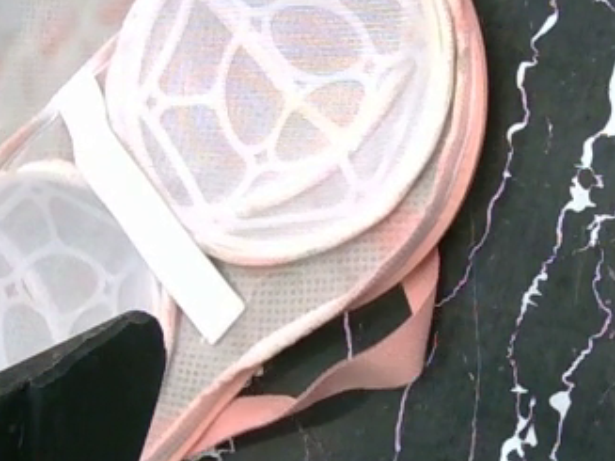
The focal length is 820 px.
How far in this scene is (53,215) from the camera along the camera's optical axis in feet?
1.23

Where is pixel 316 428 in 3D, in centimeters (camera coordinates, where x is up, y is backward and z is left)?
(-7.4, -30.7, -0.4)

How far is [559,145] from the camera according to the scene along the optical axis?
27.6cm

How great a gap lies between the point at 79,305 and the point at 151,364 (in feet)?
0.72

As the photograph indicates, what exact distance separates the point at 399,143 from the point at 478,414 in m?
0.10

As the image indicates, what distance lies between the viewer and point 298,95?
0.33 metres

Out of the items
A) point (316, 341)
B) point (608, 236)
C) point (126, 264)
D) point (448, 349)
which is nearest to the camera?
point (608, 236)

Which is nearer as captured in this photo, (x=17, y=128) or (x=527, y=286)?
(x=527, y=286)

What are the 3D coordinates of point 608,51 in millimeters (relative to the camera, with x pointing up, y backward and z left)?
(63, -273, -105)

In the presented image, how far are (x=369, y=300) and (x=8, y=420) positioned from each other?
0.20 meters

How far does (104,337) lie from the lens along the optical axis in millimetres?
129

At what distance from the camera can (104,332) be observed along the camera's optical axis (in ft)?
0.43

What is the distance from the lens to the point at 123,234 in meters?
0.35

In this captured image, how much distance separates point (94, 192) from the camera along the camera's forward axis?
35.7cm

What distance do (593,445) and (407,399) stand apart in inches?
2.70

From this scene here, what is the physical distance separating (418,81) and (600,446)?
0.14 meters

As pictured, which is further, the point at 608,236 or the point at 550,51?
the point at 550,51

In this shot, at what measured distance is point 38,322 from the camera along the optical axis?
1.200ft

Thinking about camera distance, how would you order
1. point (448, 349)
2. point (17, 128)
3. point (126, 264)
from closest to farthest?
point (448, 349), point (126, 264), point (17, 128)

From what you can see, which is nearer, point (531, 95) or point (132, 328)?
point (132, 328)

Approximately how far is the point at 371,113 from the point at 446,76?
0.04m

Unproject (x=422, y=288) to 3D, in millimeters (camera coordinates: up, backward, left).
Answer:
(-21, -290, -42)

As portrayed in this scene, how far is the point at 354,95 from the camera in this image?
32.0 centimetres
